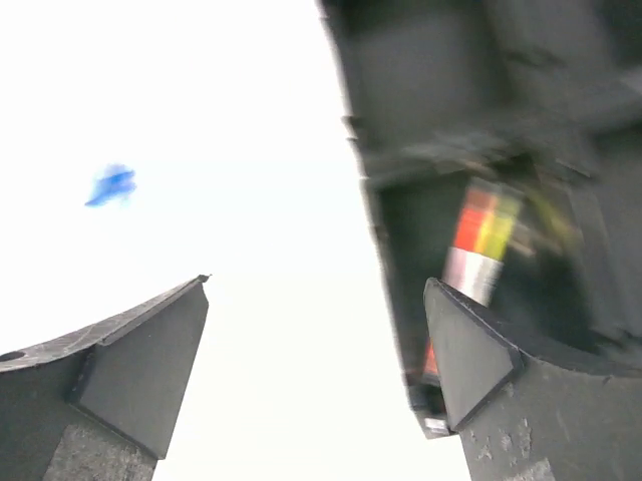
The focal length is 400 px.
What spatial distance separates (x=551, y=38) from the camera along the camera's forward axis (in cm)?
22.6

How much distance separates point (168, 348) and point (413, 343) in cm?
16.3

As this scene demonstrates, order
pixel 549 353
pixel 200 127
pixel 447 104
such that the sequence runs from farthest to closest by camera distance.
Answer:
pixel 200 127
pixel 447 104
pixel 549 353

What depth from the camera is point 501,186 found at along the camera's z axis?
28.4 cm

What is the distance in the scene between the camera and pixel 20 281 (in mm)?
398

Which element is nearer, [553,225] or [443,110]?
[553,225]

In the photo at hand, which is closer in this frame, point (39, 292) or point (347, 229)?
point (347, 229)

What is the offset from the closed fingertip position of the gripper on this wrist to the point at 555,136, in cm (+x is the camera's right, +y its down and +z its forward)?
(12.9, -7.4, 6.4)

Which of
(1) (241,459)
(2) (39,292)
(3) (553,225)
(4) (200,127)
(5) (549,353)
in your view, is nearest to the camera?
(5) (549,353)

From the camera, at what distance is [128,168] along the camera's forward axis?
1.233 ft

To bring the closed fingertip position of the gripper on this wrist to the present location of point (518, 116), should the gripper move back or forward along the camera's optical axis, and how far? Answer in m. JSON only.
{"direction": "forward", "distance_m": 0.071}

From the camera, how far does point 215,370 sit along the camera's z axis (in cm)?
33.9

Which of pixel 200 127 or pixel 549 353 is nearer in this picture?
pixel 549 353

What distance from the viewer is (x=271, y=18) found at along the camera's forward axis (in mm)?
351

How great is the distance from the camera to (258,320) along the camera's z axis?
33.3cm

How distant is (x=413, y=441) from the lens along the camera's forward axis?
0.967 ft

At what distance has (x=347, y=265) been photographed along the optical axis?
1.041ft

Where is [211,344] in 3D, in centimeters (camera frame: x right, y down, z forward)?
(-10.3, 9.3, 34.2)

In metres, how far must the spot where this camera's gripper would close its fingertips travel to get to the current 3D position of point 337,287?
0.170

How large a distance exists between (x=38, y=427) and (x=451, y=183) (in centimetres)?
27.9

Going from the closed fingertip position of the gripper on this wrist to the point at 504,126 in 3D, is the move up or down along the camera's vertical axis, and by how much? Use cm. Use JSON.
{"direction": "up", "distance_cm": 8.2}

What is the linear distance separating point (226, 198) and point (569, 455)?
1.053 feet

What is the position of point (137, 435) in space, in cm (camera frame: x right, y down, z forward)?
(-4.8, 4.9, 9.7)

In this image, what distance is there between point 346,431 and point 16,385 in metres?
0.286

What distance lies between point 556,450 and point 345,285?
252mm

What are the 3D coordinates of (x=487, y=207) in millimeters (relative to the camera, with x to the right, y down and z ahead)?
(115, -22, 288)
